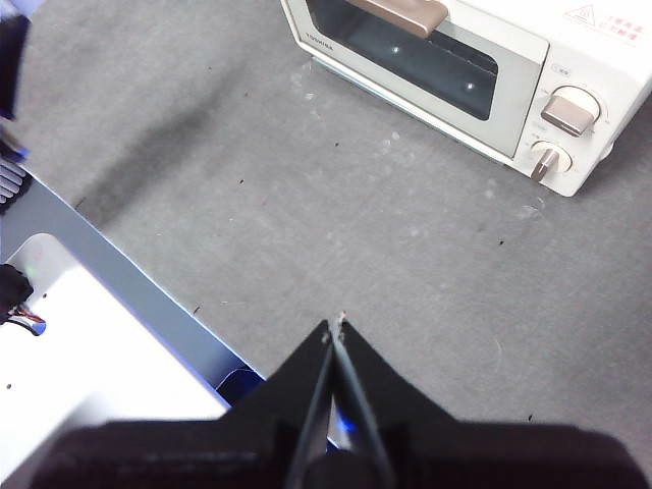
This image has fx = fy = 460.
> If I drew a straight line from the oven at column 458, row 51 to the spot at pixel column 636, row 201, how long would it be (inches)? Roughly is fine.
9 in
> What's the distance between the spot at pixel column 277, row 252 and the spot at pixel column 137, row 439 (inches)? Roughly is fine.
18 in
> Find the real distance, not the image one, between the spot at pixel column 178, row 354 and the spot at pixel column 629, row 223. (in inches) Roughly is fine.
19 in
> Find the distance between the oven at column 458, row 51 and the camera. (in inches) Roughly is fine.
15 in
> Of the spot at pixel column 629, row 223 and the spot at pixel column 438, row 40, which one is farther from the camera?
The spot at pixel column 629, row 223
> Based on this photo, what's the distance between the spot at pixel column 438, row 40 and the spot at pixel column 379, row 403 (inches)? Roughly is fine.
15 in
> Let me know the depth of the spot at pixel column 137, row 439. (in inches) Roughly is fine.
2 in
